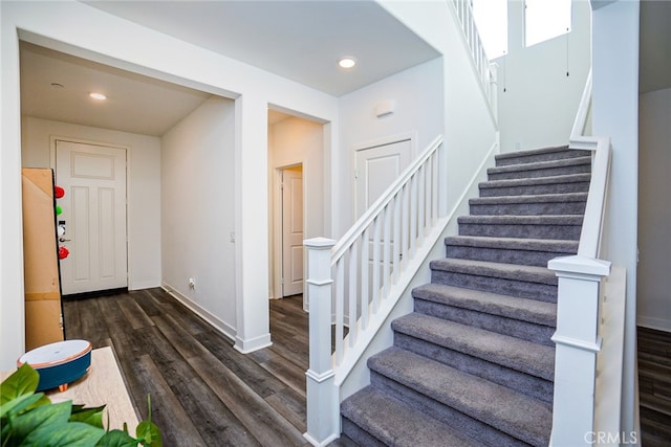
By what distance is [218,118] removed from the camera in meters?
3.46

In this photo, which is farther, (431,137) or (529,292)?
(431,137)

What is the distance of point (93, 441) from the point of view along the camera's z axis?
16.1 inches

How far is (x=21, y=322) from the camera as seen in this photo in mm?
1774

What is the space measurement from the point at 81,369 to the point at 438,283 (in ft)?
7.43

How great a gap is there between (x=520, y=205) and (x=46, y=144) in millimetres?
6055

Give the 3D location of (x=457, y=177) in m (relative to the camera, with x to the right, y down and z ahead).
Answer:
(1.19, -0.45, 3.06)

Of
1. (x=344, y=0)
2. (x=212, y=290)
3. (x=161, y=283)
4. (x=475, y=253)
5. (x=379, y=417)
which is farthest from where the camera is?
(x=161, y=283)

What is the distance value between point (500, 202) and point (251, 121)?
8.10 feet

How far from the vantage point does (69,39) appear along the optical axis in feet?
6.69

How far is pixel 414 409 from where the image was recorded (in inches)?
70.1

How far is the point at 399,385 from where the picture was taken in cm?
187

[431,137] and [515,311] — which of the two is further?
[431,137]

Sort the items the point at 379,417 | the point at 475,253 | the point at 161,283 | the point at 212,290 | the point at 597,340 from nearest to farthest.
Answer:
the point at 597,340
the point at 379,417
the point at 475,253
the point at 212,290
the point at 161,283

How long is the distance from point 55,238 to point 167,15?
1.67 m

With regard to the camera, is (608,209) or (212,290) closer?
(608,209)

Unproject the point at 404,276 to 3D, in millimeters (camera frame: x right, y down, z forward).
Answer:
(523, 407, 2395)

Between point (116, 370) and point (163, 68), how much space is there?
2.26 meters

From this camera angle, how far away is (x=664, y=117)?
354cm

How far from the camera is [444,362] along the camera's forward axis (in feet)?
6.37

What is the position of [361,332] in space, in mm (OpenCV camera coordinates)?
(168, 711, 2053)

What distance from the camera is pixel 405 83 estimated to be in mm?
3094

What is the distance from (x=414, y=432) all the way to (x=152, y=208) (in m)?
5.34
